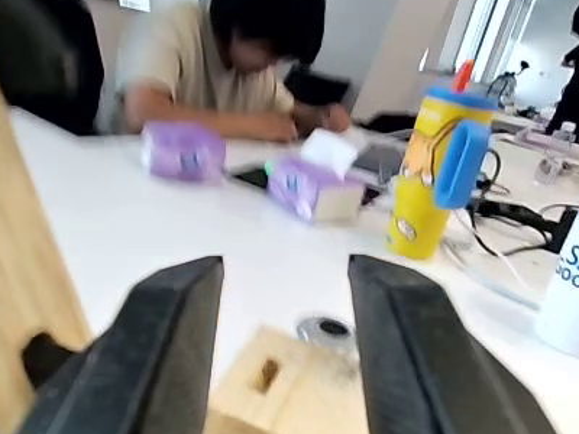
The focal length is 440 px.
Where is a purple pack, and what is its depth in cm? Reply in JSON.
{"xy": [184, 152], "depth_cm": 67.9}
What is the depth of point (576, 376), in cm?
36.4
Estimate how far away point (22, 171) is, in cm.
12.1
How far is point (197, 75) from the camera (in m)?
1.040
